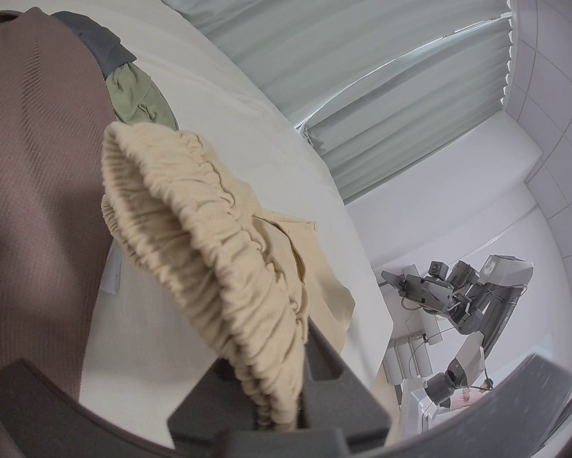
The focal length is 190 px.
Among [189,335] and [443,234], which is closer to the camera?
[189,335]

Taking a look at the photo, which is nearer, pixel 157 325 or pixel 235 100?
pixel 157 325

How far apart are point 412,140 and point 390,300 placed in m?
2.081

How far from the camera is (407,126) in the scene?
1415 mm

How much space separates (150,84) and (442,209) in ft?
8.201

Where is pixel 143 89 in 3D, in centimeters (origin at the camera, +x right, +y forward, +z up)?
(-16.4, 14.3, 15.8)

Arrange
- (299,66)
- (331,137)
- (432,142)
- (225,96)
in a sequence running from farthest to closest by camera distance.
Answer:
1. (432,142)
2. (331,137)
3. (299,66)
4. (225,96)

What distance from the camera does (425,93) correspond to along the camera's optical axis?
1091mm

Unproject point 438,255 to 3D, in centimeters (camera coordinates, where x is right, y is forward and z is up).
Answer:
(205.5, 211.8, -39.4)

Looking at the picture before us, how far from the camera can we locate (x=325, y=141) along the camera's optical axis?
1.471 m

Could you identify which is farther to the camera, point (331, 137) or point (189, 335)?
point (331, 137)

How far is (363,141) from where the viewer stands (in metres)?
1.542

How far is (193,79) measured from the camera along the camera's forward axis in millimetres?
316

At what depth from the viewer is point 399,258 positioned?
2.371m

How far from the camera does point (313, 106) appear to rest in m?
1.161

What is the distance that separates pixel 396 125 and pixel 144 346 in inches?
78.29

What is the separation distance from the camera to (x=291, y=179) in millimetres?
558

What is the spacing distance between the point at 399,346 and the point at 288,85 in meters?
2.901

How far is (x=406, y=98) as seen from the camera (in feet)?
3.737

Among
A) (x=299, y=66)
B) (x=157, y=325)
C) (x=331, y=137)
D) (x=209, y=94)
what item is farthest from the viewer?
(x=331, y=137)

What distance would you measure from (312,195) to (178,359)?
64.0cm

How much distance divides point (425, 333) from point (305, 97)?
9.178 ft

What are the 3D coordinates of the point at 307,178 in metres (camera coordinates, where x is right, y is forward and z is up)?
(0.087, 0.736, 0.203)
